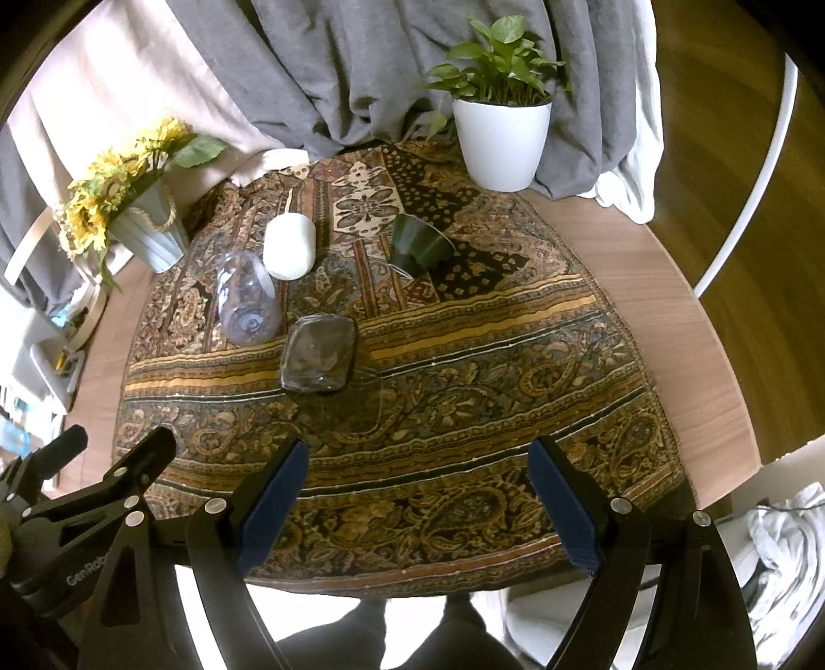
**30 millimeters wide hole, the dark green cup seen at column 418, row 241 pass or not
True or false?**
False

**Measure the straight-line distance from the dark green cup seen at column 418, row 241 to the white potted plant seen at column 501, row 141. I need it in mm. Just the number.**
206

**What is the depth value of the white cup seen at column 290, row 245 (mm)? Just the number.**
334

